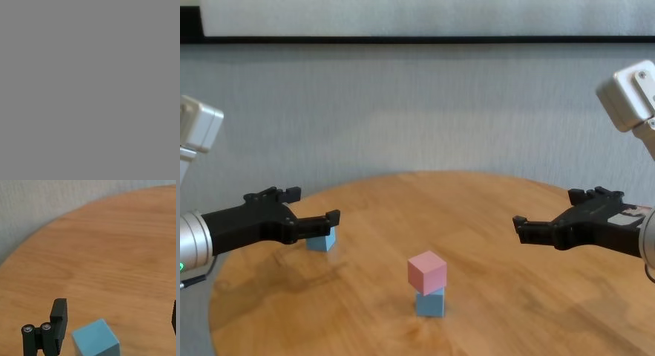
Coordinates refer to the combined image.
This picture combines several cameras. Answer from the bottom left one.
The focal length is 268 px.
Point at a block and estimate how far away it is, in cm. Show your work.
Position in the image: (94, 339)
Endpoints: (75, 347), (115, 336)
Apparent size = √((115 − 75)² + (347 − 336)²) = 41 px
True size ≈ 3.3 cm
Distance from the camera = focal length × true size / apparent size = 268 × 3.3 / 41 = 21.6 cm
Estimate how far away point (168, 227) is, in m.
0.410
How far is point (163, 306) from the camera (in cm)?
27.5
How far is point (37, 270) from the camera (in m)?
0.349
